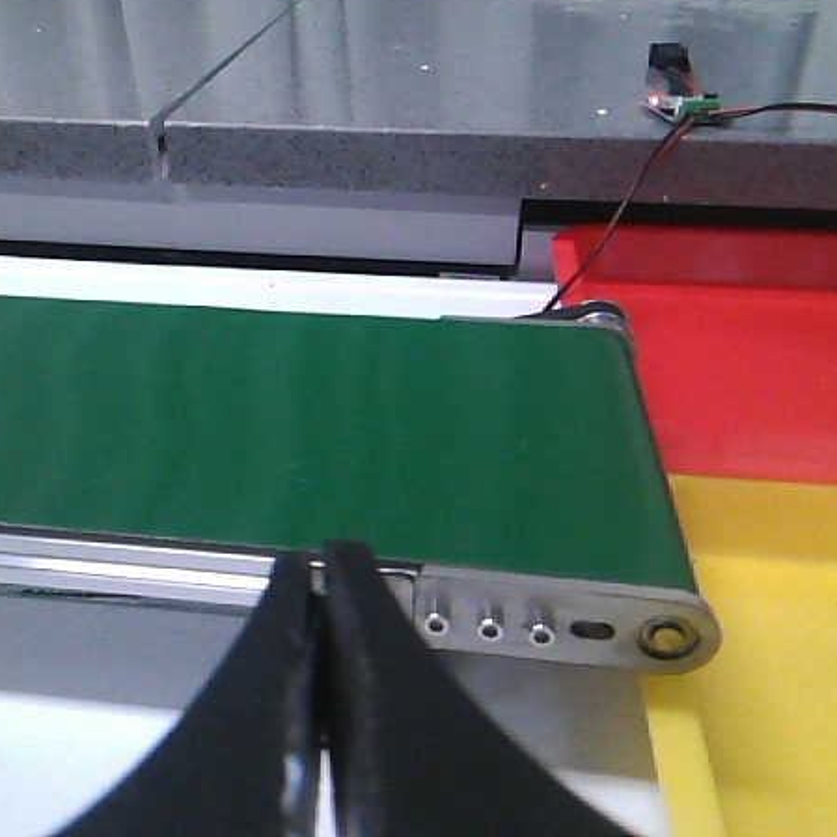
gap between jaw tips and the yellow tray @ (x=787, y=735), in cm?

approximately 22.8 centimetres

